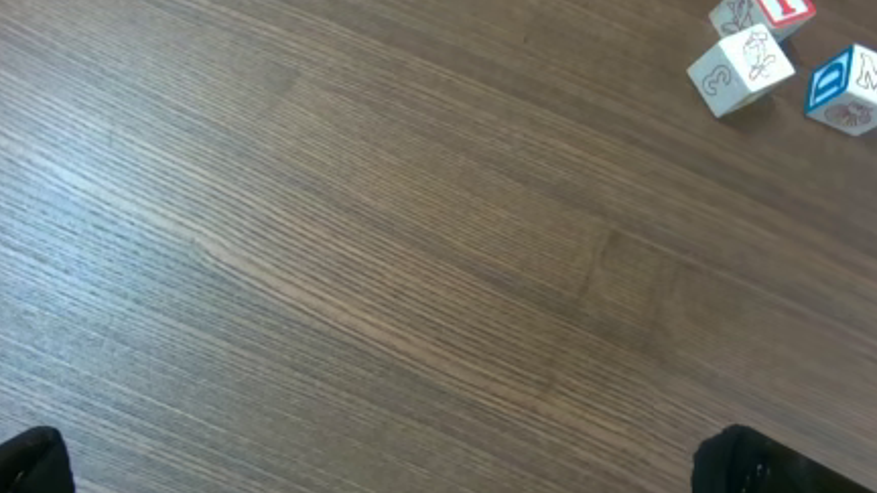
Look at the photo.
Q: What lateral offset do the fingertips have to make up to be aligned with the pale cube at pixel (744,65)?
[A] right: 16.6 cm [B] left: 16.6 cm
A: A
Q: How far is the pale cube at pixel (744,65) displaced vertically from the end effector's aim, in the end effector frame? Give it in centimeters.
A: up: 0.5 cm
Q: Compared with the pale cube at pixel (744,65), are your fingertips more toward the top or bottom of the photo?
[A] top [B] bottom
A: B
